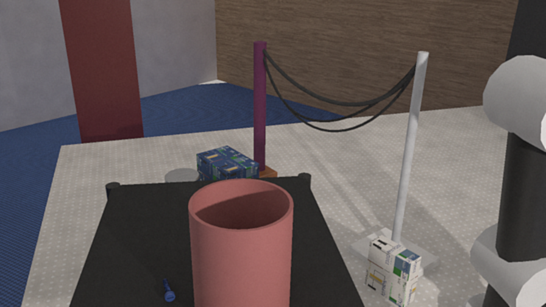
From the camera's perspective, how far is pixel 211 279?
1.256 ft

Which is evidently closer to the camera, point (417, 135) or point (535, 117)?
point (535, 117)

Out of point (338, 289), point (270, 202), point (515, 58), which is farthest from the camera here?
point (515, 58)

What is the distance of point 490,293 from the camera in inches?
24.18

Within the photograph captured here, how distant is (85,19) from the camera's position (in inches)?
52.18

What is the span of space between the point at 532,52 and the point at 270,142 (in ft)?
2.97

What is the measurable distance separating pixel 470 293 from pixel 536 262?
0.671ft

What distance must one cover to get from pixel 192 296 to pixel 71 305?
112 millimetres

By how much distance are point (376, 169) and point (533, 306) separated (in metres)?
0.60

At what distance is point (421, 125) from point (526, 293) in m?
0.93

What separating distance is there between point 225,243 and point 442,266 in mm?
554

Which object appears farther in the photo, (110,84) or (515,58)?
(110,84)

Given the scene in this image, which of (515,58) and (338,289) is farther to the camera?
(515,58)

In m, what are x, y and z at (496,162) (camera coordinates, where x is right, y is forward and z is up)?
(0.573, 1.184, -0.024)

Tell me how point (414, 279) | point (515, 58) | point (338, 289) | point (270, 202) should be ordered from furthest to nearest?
point (414, 279)
point (515, 58)
point (338, 289)
point (270, 202)

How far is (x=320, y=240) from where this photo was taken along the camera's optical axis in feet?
1.78

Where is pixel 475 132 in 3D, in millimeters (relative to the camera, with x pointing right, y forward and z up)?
(604, 1380, 63)

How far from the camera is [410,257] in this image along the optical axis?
676 millimetres

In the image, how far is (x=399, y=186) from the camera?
0.75m

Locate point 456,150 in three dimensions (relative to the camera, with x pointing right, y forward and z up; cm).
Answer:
(49.5, 125.2, 0.7)

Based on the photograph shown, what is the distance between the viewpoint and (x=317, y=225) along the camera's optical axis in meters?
0.57

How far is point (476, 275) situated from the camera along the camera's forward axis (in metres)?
0.77

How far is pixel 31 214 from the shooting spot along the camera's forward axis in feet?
8.18
